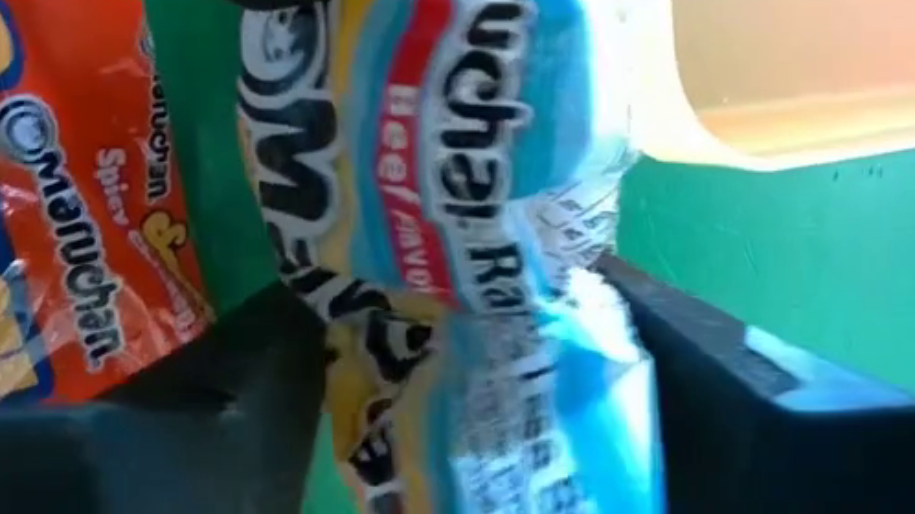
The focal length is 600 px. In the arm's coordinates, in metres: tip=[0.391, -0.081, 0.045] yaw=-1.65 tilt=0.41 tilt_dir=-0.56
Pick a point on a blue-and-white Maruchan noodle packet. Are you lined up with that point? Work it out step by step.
Blue-and-white Maruchan noodle packet: pixel (440, 131)
Spot straight below the gripper: (476, 288)
Offset right in the image ~ -0.017 m
Offset up in the image ~ 0.024 m
Image right, in the arm's axes = (cos(yaw), sin(yaw)) = (cos(-1.65), sin(-1.65)) = (-0.079, -0.997)
Image up, in the arm's axes = (-sin(yaw), cos(yaw)) = (0.997, -0.079)
Move = offset right * image right + offset up * image up = -0.017 * (-0.079, -0.997) + 0.024 * (0.997, -0.079) = (0.025, 0.015) m
Target = tip + move = (0.391, -0.081) + (0.025, 0.015) = (0.416, -0.066) m
Length of the move = sqrt(0.025**2 + 0.015**2) = 0.029 m
Lined up (within 0.02 m)? 0.029 >= 0.02, so no
